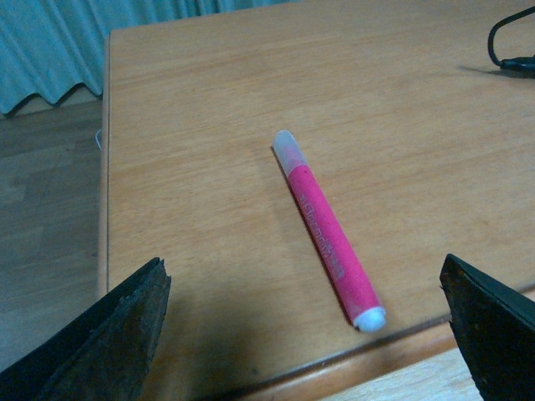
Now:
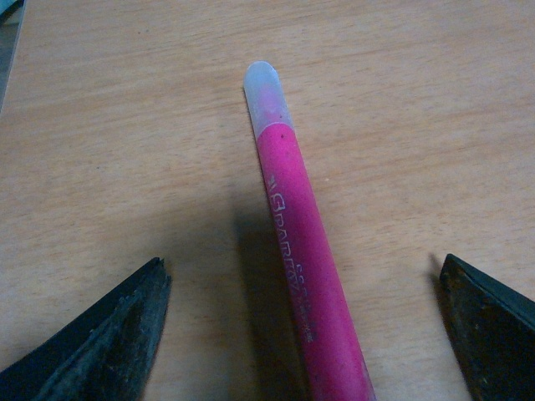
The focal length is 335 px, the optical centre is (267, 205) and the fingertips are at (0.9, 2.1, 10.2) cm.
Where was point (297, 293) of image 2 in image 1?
[329, 255]
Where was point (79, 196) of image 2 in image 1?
[176, 218]
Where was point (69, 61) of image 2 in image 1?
[149, 137]
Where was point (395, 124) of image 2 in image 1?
[372, 163]
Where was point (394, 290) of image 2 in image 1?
[384, 254]
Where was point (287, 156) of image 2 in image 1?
[310, 183]
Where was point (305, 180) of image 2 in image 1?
[322, 196]
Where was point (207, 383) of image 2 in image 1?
[280, 314]
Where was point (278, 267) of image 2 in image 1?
[312, 248]
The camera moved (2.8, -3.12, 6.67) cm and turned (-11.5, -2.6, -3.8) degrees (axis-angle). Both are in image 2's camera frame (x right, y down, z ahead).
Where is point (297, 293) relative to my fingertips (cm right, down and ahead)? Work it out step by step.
In image 1: (329, 255)
Lens distortion: small
With the camera's turn undone = (329, 255) rotated by (11.5, 2.6, 3.8) degrees = (343, 192)
Shift in y = 192 - 293 = -101 px
Pixels from centre = 192 - 205 = -13 px
Depth = (focal length · move down - pixels from centre · move ahead) / shift = (335 · (-3.12) - (-13) · 6.67) / (-101) = (-1045.2 - (-86.71)) / (-101) = -958.49 / (-101) = 9.5 cm
Right of the camera = (x - centre x) · depth / focal length = (297 - 267) · 9.5 / 335 = 0.9 cm
Down from the camera = (y - centre y) · depth / focal length = (293 - 205) · 9.5 / 335 = 2.5 cm
Offset = (right, down, depth) - fingertips = (0.9, 2.5, 9.5) - (0.9, 2.1, 10.2) = (0.0, 0.4, -0.7) cm
Would closing now pinch that exact spot? yes
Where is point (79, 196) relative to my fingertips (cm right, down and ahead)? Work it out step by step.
In image 1: (176, 218)
Lens distortion: small
With the camera's turn undone = (176, 218) rotated by (11.5, 2.6, 3.8) degrees = (193, 145)
Shift in x = 193 - 79 = 114 px
Pixels from centre = 193 - 267 = -74 px
Depth = (focal length · move right - pixels from centre · move ahead) / shift = (335 · 2.8 - (-74) · 6.67) / 114 = (938 - (-493.58)) / 114 = 1431.58 / 114 = 12.6 cm
Right of the camera = (x - centre x) · depth / focal length = (79 - 267) · 12.6 / 335 = -7.1 cm
Down from the camera = (y - centre y) · depth / focal length = (196 - 205) · 12.6 / 335 = -0.3 cm
Offset = (right, down, depth) - fingertips = (-7.1, -0.3, 12.6) - (0.9, 2.1, 10.2) = (-8.0, -2.4, 2.4) cm
Would closing now pinch that exact spot? no
